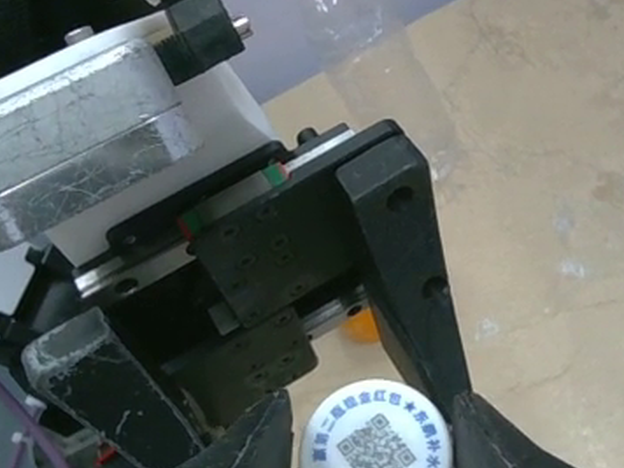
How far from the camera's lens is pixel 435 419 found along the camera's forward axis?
5.43 inches

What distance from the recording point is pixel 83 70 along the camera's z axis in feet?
0.444

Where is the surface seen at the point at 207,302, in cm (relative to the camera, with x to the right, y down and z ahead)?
(-3.0, 2.0, 22.5)

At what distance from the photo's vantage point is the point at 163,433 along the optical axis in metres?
0.199

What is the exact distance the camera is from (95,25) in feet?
0.709

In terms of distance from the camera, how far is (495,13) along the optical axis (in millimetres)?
667

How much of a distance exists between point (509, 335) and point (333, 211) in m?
0.315

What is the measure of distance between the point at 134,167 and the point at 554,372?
1.241 feet

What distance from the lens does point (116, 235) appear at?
0.193 meters

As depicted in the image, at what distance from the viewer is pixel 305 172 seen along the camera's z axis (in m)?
0.192

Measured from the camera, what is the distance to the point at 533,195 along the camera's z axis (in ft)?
1.762

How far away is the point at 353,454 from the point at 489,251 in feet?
1.354

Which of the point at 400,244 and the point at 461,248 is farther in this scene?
the point at 461,248

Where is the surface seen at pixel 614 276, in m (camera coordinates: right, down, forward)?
(0.195, 0.027, 0.474)

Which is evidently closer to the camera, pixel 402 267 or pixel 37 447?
pixel 402 267

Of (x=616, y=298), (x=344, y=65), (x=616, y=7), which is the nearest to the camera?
(x=616, y=298)

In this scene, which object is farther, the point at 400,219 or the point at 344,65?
the point at 344,65

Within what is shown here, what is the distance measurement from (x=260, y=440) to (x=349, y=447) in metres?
0.023

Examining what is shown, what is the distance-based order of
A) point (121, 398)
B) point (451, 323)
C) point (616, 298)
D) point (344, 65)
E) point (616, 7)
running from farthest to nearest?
point (616, 7) > point (344, 65) > point (616, 298) > point (451, 323) > point (121, 398)

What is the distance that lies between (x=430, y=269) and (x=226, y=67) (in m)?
0.076

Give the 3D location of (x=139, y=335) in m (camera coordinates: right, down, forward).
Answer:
(-0.046, 0.028, 0.212)

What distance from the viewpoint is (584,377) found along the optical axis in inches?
17.57

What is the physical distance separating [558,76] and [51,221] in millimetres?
527
